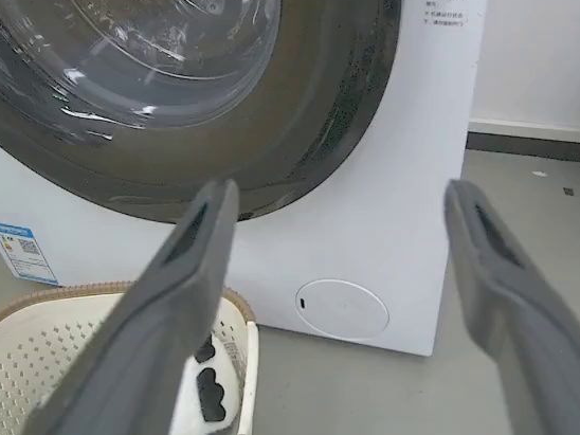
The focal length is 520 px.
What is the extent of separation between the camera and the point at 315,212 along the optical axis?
1.769 feet

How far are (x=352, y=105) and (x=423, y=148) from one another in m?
0.09

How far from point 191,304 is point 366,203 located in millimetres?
435

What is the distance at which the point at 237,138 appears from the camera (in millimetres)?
476

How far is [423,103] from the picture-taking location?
1.383ft

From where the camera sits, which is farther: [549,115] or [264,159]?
[549,115]

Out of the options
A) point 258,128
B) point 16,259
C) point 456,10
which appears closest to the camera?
point 456,10

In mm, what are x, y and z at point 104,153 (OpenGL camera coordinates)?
(-186, 65, -535)

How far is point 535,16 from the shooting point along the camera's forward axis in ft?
2.65

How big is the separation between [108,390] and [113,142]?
0.49 metres

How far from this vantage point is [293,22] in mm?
386

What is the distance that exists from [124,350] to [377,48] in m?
0.33

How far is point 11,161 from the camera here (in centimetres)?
62.8

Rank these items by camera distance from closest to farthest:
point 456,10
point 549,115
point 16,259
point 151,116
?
1. point 456,10
2. point 151,116
3. point 16,259
4. point 549,115

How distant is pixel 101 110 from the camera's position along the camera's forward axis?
0.54 metres

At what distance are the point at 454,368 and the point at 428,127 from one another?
14.46 inches

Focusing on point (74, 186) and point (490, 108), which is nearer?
point (74, 186)

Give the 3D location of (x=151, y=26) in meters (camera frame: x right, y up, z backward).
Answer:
(-0.137, 0.189, -0.511)

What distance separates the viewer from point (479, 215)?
3.84 inches

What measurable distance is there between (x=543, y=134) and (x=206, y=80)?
2.312 feet

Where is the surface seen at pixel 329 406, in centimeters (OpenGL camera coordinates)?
(4.9, -22.5, -64.6)

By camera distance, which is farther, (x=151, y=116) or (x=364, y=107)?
(x=151, y=116)

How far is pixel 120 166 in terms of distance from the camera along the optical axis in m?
0.54
